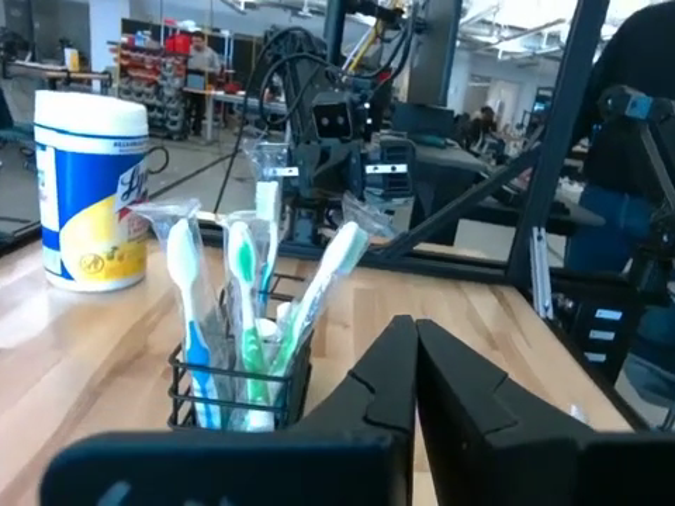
which nearer the surface at (141, 141) or the holder at (241, 383): The holder at (241, 383).
the surface at (431, 390) distance from viewpoint: 84 mm.
depth of the surface at (121, 139): 501 mm.
